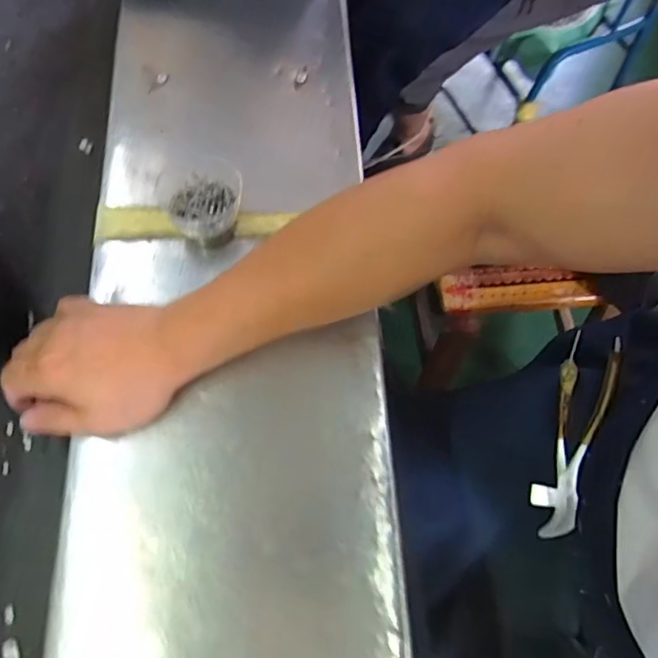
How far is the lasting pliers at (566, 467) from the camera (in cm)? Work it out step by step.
Edge pixels: (616, 336), (565, 535)
Actual span across the view ≈ 19.5 cm
Span in pixels = sqrt((616 - 565)^2 + (535 - 336)^2) = 205 px
Focal length ≈ 560 px
Depth = focal length * actual span / span in pixels = 560 * 19.5 / 205 = 53.3 cm
